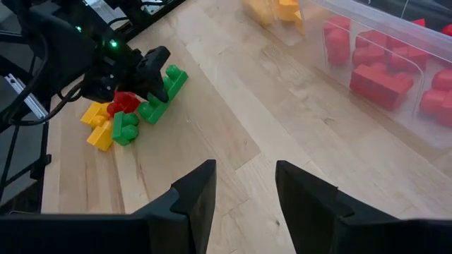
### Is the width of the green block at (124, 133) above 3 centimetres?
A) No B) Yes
B)

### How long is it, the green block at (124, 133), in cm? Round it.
6 centimetres

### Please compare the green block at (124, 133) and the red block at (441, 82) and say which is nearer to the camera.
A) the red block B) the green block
A)

